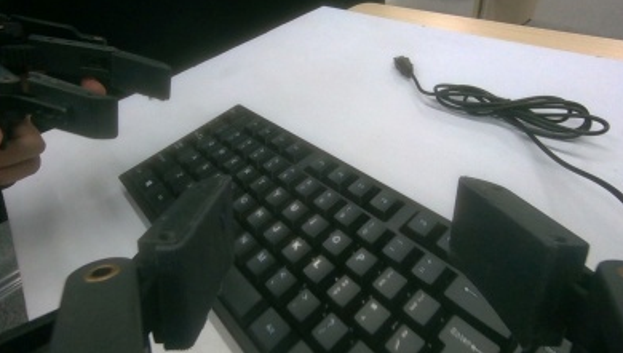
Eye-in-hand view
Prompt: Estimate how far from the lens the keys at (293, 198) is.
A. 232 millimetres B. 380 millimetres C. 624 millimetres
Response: A. 232 millimetres

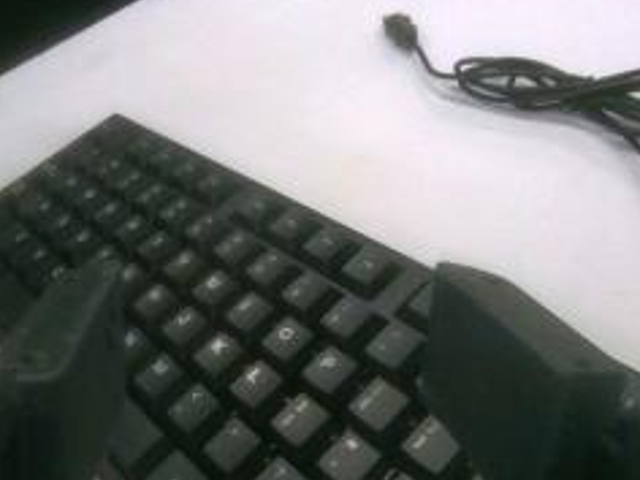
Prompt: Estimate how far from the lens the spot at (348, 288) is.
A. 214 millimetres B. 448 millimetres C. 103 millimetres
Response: A. 214 millimetres

